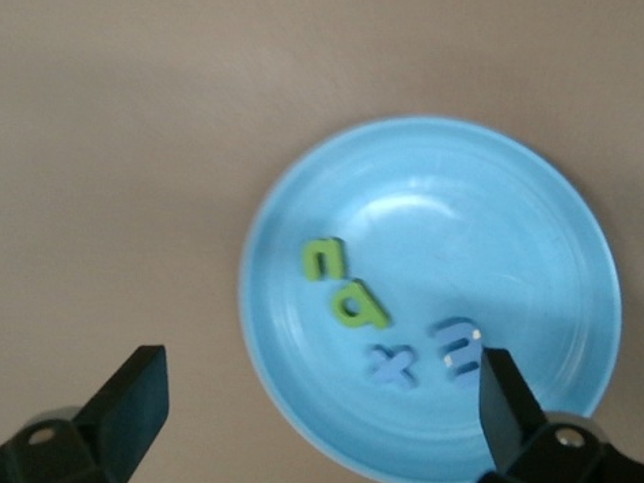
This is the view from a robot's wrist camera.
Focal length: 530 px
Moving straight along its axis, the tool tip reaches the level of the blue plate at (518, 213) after 12.4 cm.
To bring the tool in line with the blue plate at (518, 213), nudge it right.
